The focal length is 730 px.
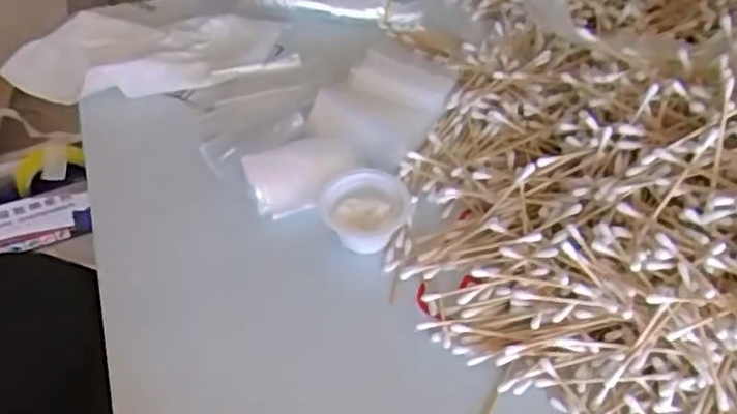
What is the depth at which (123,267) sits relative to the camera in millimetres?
444

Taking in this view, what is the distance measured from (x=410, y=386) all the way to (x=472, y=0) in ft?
1.104

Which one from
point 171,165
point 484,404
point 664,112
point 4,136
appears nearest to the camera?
point 484,404

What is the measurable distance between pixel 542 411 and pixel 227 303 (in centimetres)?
18.6

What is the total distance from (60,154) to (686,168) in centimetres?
81.6

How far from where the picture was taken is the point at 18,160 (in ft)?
3.218

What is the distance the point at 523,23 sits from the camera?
57.0 centimetres

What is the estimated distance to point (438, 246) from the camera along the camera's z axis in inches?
17.49

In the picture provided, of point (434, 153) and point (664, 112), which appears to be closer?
point (664, 112)

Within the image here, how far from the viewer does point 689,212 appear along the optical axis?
38.4cm

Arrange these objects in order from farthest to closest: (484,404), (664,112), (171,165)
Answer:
(171,165) > (664,112) > (484,404)

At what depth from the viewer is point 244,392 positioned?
394 millimetres

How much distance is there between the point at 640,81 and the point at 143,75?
1.108 feet

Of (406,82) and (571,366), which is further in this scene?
(406,82)

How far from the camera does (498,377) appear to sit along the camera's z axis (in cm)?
38.9

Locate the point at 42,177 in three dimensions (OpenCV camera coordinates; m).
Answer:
(-0.417, -0.038, 0.941)

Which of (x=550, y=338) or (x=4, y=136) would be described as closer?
(x=550, y=338)

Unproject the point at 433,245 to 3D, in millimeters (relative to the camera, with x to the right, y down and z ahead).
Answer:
(39, 24, 445)

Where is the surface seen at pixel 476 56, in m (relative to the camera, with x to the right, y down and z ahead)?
(0.081, -0.113, 0.548)

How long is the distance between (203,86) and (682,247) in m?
0.344

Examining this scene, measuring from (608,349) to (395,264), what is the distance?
0.129 meters

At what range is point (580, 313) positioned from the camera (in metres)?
0.394

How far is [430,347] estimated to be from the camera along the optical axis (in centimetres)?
40.5
